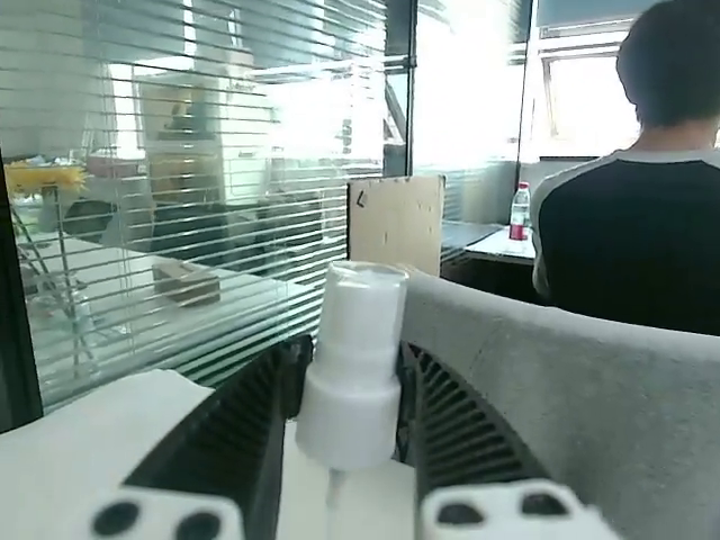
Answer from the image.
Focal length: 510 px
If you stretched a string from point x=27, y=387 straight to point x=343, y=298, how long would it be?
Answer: Roughly 26.0 in in a straight line.
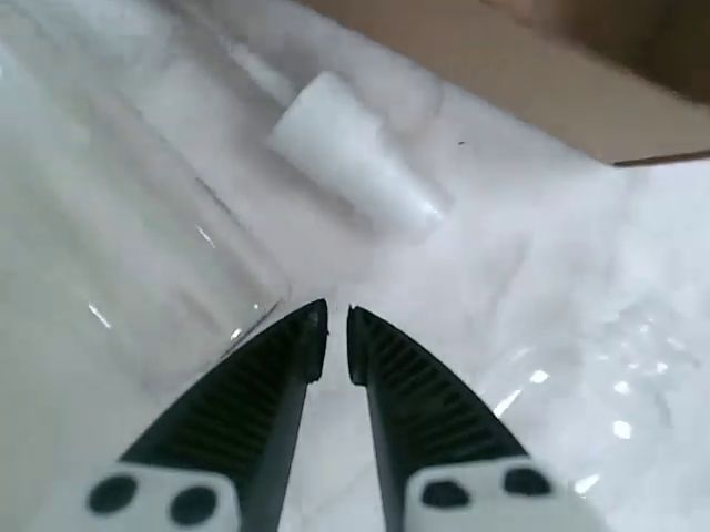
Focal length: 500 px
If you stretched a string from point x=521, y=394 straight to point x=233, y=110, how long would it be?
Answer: Roughly 4.4 in in a straight line.
